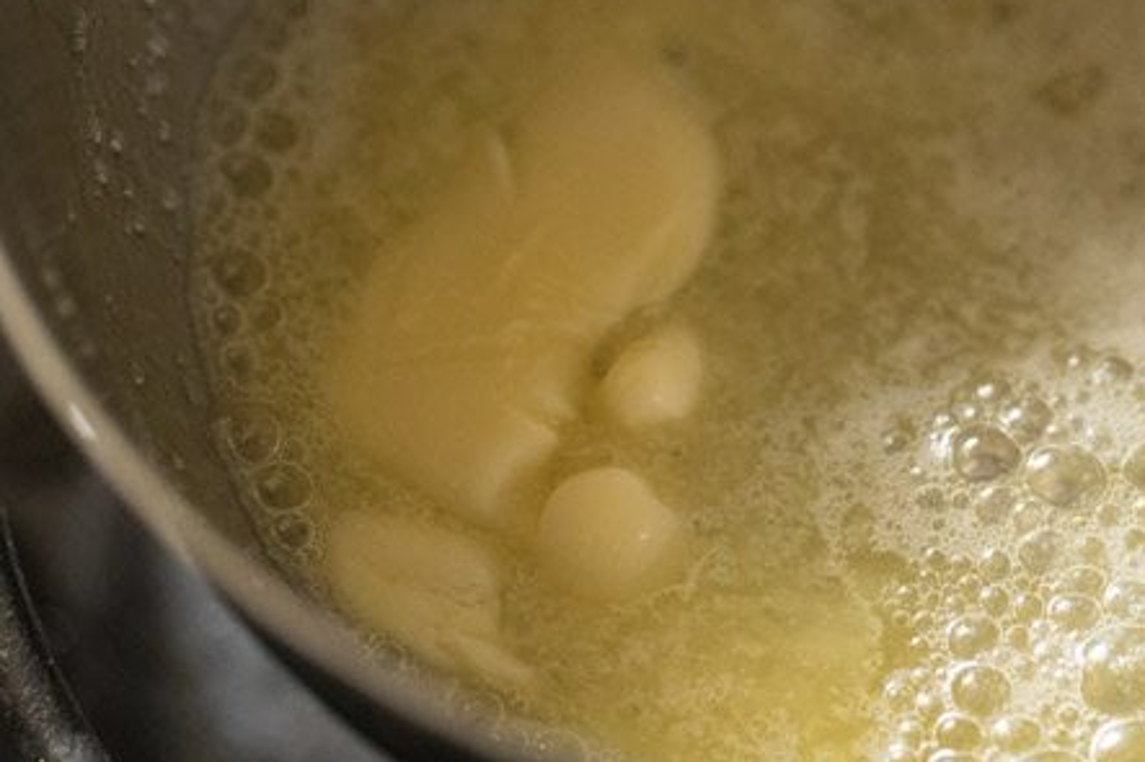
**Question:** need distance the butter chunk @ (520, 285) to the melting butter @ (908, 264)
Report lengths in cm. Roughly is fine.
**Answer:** Straight line: 4 centimetres.

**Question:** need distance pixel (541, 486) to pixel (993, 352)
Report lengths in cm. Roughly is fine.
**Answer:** Straight line: 5 centimetres.

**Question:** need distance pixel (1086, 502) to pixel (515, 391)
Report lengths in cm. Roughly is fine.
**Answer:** Straight line: 5 centimetres.

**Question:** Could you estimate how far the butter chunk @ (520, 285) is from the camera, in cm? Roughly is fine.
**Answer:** Approximately 36 centimetres.

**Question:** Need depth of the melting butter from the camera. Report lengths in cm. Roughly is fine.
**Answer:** 36 centimetres, roughly.

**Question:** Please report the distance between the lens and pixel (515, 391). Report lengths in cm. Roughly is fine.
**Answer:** 35 centimetres or so.

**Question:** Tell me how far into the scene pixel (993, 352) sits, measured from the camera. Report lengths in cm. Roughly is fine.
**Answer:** That's 36 centimetres.

